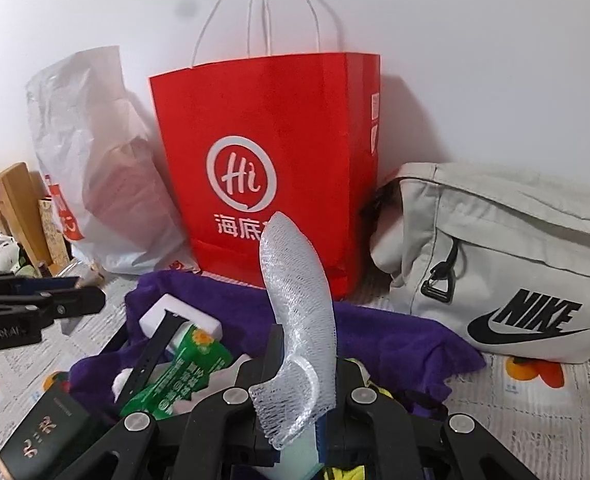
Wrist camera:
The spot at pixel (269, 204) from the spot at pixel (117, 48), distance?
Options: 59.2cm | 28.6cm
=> 28.6cm
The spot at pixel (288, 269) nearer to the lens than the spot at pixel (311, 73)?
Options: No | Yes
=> Yes
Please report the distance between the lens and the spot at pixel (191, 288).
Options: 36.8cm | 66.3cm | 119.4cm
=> 36.8cm
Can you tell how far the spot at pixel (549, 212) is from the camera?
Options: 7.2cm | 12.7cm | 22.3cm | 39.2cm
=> 22.3cm
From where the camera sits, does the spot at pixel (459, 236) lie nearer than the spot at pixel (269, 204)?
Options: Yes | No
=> Yes
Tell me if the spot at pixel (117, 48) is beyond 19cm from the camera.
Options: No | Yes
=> Yes
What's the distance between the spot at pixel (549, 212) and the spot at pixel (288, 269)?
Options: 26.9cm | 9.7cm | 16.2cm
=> 26.9cm
